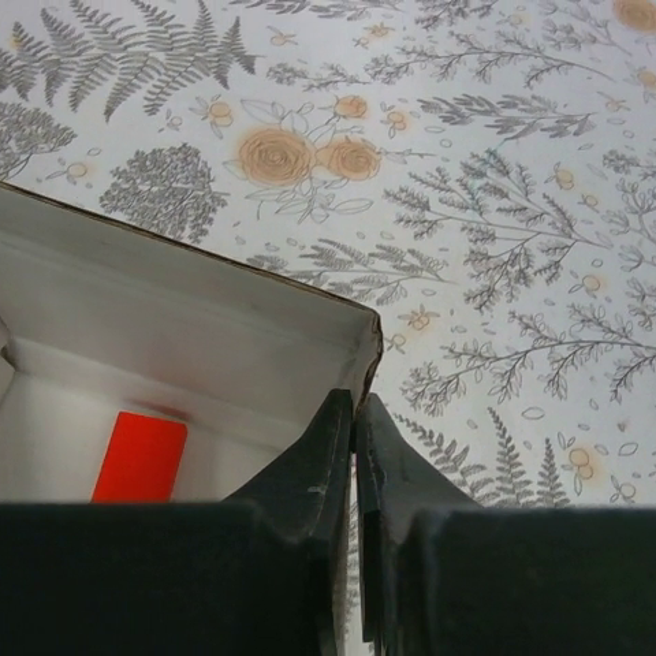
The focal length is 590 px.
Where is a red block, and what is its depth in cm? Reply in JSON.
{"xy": [148, 440], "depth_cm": 21.8}
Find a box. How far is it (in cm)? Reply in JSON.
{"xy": [96, 321], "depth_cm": 18.3}
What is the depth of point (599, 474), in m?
0.257
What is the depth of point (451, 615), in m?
0.030
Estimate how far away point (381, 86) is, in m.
0.345
